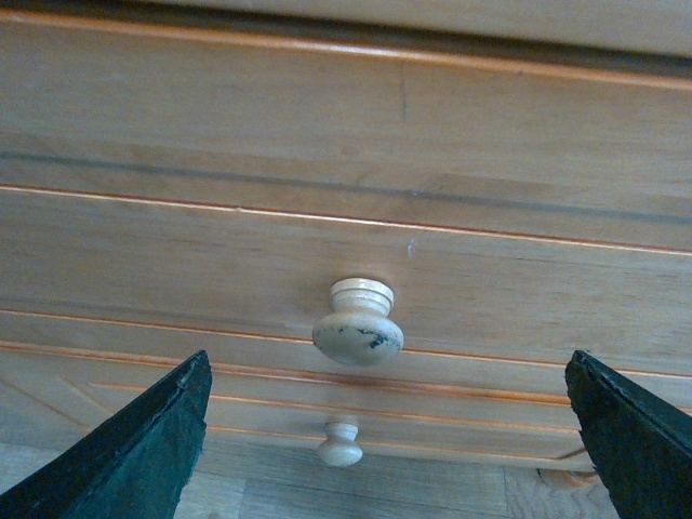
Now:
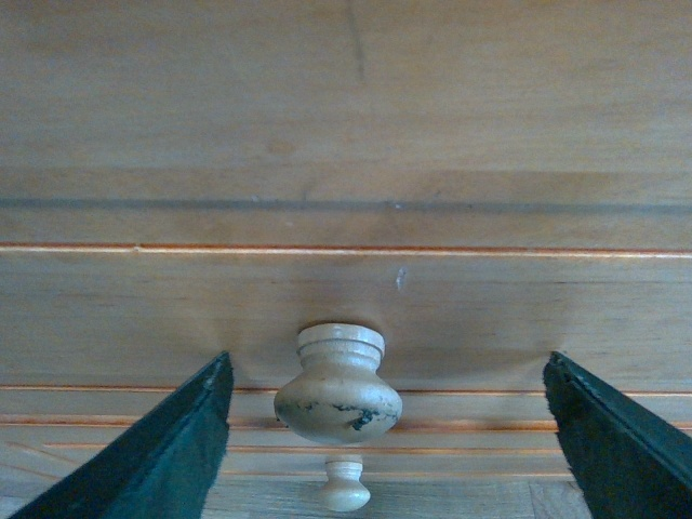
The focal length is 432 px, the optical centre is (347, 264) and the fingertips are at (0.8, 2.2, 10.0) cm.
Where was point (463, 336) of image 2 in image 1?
[450, 298]
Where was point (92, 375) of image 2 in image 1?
[163, 313]
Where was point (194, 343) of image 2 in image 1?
[252, 288]
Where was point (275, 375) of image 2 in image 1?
[306, 323]
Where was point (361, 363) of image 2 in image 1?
[377, 308]
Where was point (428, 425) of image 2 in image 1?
[418, 387]
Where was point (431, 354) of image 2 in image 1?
[427, 311]
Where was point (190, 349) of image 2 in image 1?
[248, 293]
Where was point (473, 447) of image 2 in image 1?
[454, 416]
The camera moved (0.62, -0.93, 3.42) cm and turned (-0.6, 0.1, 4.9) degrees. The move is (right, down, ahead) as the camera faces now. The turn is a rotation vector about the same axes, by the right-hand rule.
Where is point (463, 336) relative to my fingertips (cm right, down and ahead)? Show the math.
In image 1: (450, 298)
Lens distortion: small
With the camera's turn undone = (450, 298) rotated by (0.6, -0.1, -4.9) degrees = (451, 285)
Shift in y = 285 - 336 = -51 px
Pixels from centre = 285 - 264 = 21 px
Depth = (focal length * move down - pixels from centre * move ahead) / shift = (432 * (-0.93) - 21 * 3.42) / (-51) = (-401.76 - 71.82) / (-51) = -473.58 / (-51) = 9.3 cm
Right of the camera = (x - centre x) * depth / focal length = (463 - 347) * 9.3 / 432 = 2.5 cm
Down from the camera = (y - centre y) * depth / focal length = (336 - 264) * 9.3 / 432 = 1.6 cm
From the fingertips = (right, down, depth) - fingertips = (2.5, 1.6, 9.3) - (0.8, 2.2, 10.0) = (1.7, -0.6, -0.7) cm
Would the fingertips close on that exact spot? maybe
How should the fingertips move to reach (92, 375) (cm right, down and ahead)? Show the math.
In image 1: (163, 313)
Lens distortion: small
With the camera's turn undone = (163, 313) rotated by (0.6, -0.1, -4.9) degrees = (167, 324)
Shift in x = 167 - 92 = 75 px
Pixels from centre = 167 - 347 = -180 px
Depth = (focal length * move right - pixels from centre * move ahead) / shift = (432 * 0.62 - (-180) * 3.42) / 75 = (267.84 - (-615.6)) / 75 = 883.44 / 75 = 11.8 cm
Right of the camera = (x - centre x) * depth / focal length = (92 - 347) * 11.8 / 432 = -7.0 cm
Down from the camera = (y - centre y) * depth / focal length = (375 - 264) * 11.8 / 432 = 3.0 cm
From the fingertips = (right, down, depth) - fingertips = (-7.0, 3.0, 11.8) - (0.8, 2.2, 10.0) = (-7.8, 0.8, 1.8) cm
Would the fingertips close on that exact spot? no
